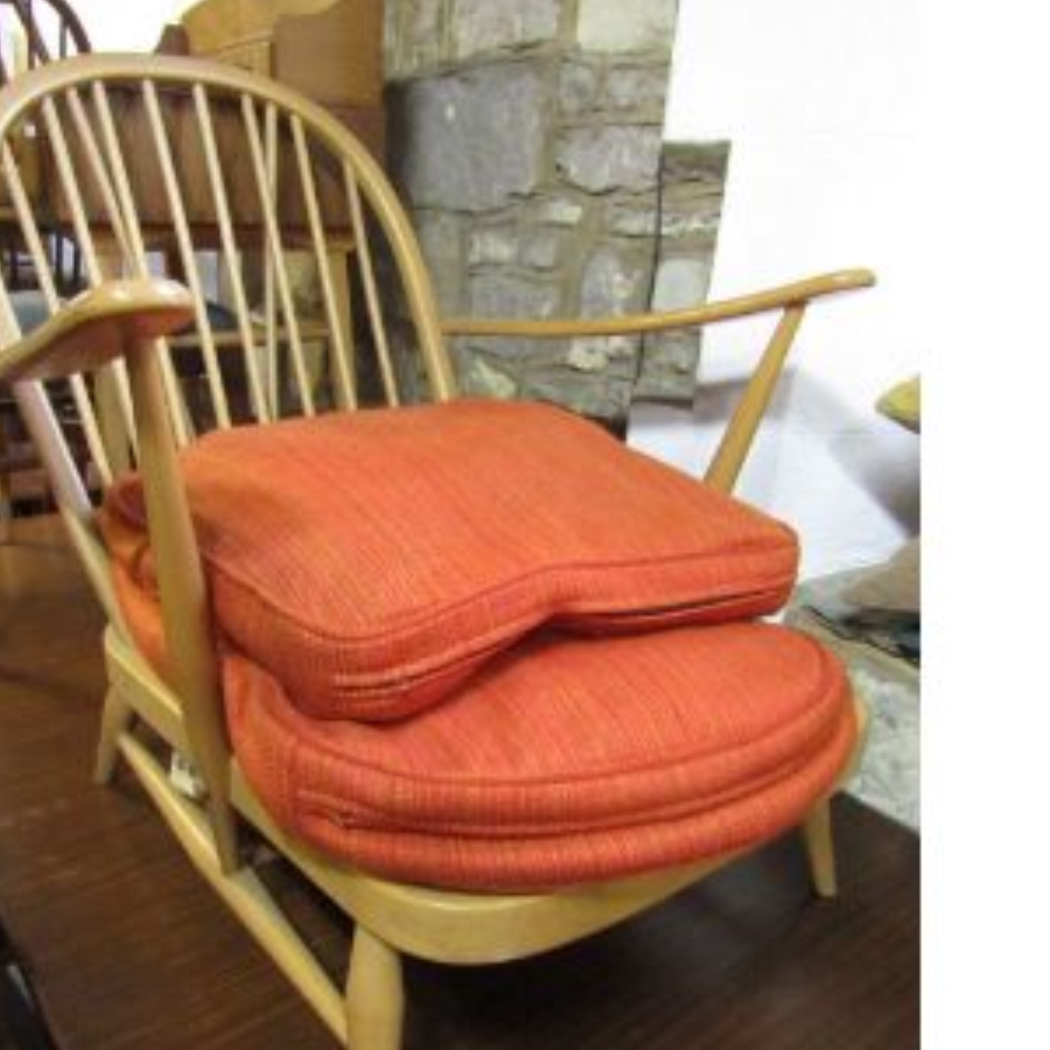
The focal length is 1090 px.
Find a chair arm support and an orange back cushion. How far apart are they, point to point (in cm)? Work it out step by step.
Chair arm support: pixel (663, 316), depth ≈ 108.5 cm
Orange back cushion: pixel (449, 547), depth ≈ 75.7 cm
Difference across the image ≈ 32.9 cm
Depth difference = 108.5 − 75.7 = 32.8 cm
Distance = √(difference across the image² + depth difference²) = √(32.9² + 32.8²) = 46.5 cm
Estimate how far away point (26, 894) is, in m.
1.052
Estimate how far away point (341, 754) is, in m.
0.697
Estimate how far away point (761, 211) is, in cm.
131.3
